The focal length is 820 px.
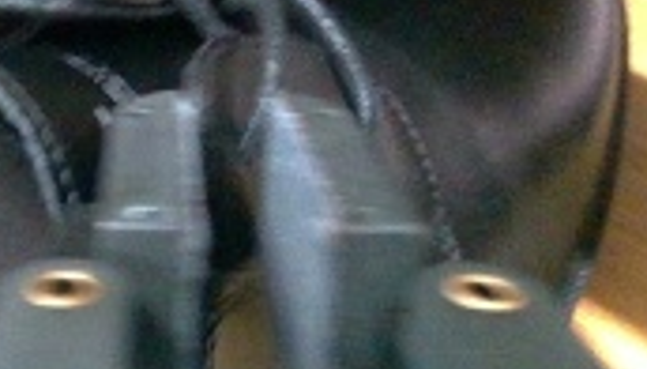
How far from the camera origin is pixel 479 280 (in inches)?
3.10

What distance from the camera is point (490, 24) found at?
0.19 meters

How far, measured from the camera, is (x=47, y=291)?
6.8 centimetres

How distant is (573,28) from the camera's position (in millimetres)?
201

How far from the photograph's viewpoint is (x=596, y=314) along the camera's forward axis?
0.23 metres

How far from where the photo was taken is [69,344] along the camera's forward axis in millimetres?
62

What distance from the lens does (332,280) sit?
0.08 m

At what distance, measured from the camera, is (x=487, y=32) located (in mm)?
190

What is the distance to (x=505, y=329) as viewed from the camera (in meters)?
0.07
